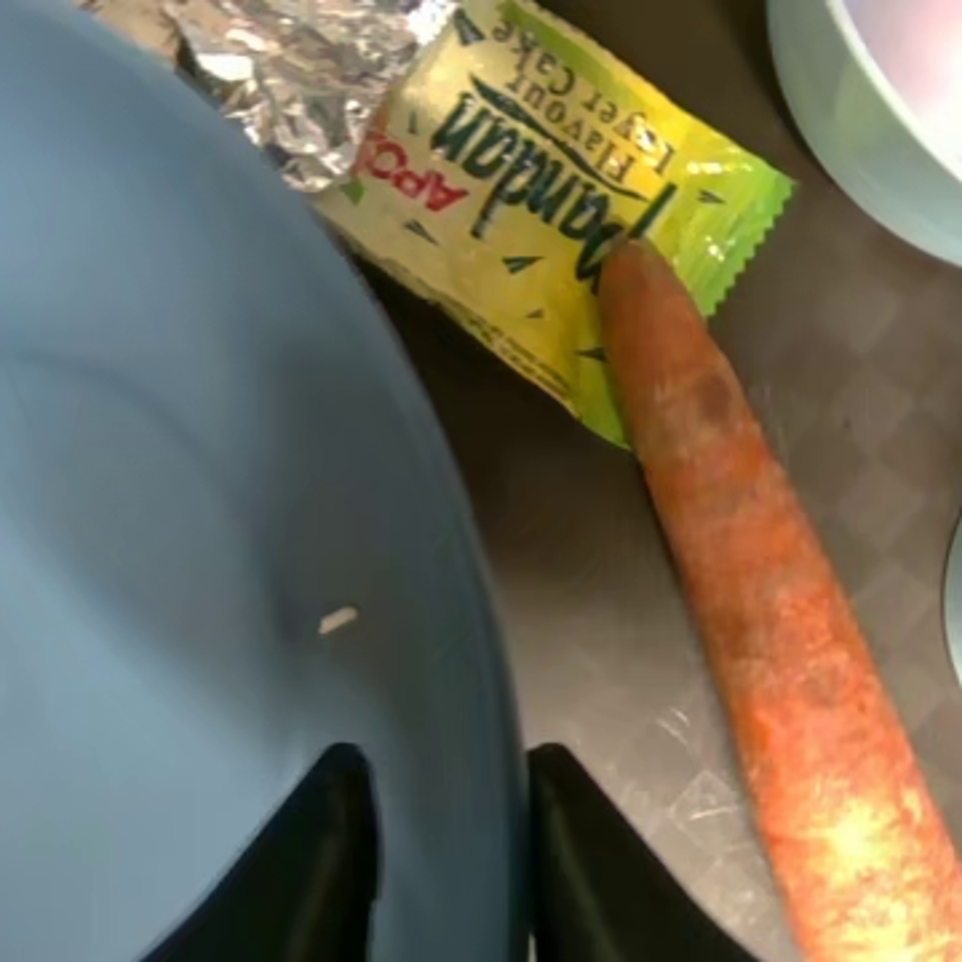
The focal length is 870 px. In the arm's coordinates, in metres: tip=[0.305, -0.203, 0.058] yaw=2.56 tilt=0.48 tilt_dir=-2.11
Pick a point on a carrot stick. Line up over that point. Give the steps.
Carrot stick: at (848, 819)
Spot straight below the gripper: (439, 673)
Error right in the picture ≈ 0.063 m
Error up in the picture ≈ -0.015 m
Picture right, in the arm's axes = (cos(yaw), sin(yaw)) = (cos(2.56), sin(2.56)) = (-0.836, 0.549)
Picture up, in the arm's axes = (-sin(yaw), cos(yaw)) = (-0.549, -0.836)
Move = error right * picture right + error up * picture up = 0.063 * (-0.836, 0.549) + (-0.015) * (-0.549, -0.836) = (-0.044, 0.047) m
Target = tip + move = (0.305, -0.203) + (-0.044, 0.047) = (0.261, -0.156) m
Distance to move = sqrt((-0.044)^2 + 0.047^2) = 0.064 m
Already lined up (within 0.02 m)? 0.064 >= 0.02, so no
